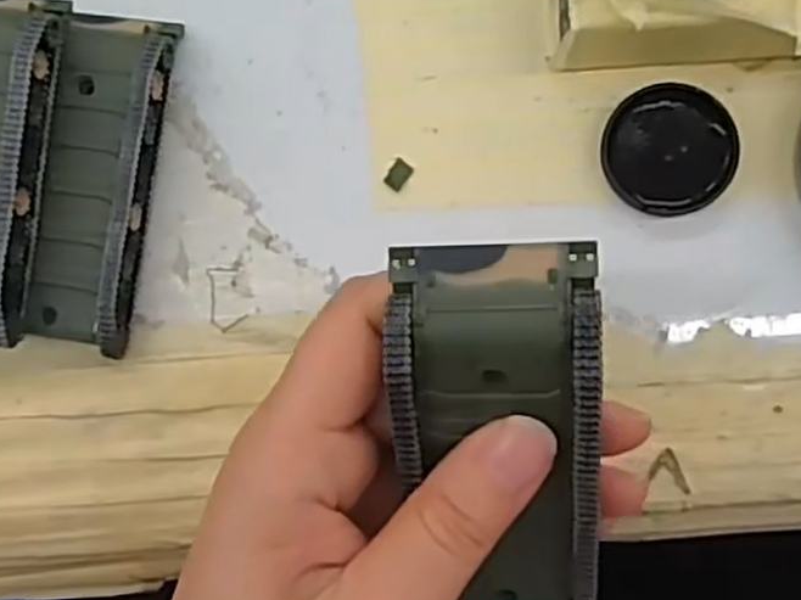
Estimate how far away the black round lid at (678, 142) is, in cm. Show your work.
Edges: (599, 149), (740, 149)
Actual span ≈ 3.9 cm
Span in the image = 740 - 599 = 141 px
Focal length ≈ 920 px
Distance from the camera = focal length × actual span / span in the image = 920 × 3.9 / 141 = 25.4 cm
